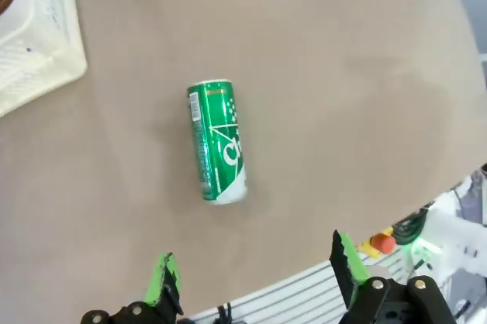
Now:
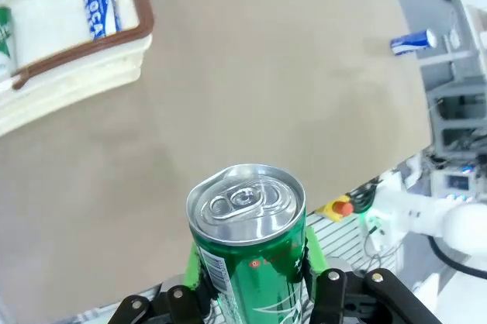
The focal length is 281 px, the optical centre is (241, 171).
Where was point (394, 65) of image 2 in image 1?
[451, 53]
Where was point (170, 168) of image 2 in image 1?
[127, 195]
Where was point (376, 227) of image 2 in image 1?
[423, 261]
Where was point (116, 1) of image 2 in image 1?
out of view
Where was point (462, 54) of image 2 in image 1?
out of view
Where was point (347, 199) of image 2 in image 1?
[390, 231]
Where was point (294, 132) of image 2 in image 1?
[314, 144]
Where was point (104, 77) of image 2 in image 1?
[16, 78]
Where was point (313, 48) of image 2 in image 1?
[342, 23]
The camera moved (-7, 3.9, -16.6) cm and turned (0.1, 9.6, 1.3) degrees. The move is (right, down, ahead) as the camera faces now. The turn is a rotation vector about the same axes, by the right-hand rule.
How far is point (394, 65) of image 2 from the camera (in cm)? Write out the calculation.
Match in image 1: (451, 53)
Lens distortion: too large to triangulate
Estimated depth ≈ 66.7 cm
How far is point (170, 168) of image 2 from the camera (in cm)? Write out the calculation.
Match in image 1: (127, 195)
Lens distortion: too large to triangulate
Estimated depth ≈ 46.0 cm
